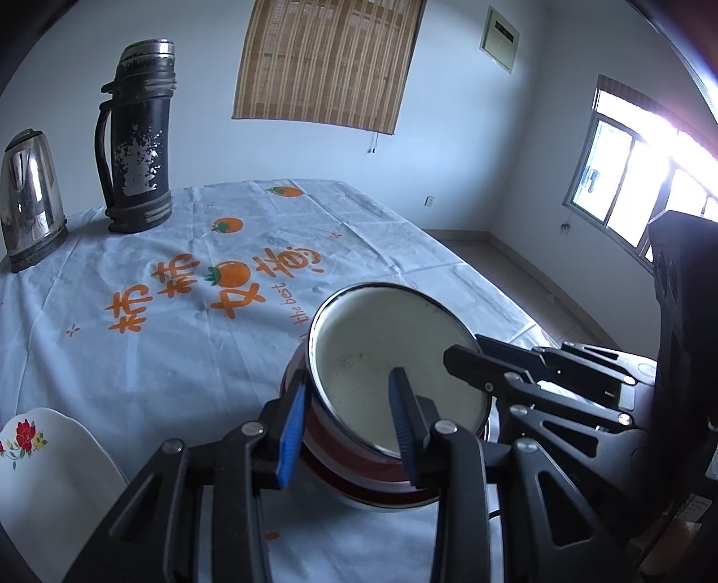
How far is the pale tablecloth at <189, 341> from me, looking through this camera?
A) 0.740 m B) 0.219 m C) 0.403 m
B
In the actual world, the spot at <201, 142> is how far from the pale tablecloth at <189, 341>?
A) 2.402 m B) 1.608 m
B
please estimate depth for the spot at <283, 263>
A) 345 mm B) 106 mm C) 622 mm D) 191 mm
A
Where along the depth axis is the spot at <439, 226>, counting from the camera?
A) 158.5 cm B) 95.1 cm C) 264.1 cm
C
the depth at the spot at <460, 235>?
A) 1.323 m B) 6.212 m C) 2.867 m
C
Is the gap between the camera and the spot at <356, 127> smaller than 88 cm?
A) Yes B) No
B
